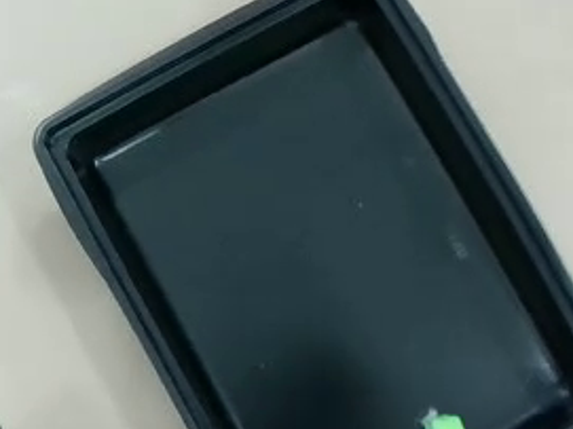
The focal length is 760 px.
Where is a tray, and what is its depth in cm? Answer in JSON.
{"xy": [326, 258], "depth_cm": 27.4}
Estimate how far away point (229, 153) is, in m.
0.28
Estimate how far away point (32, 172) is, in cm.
28.9
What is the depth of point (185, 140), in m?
0.28
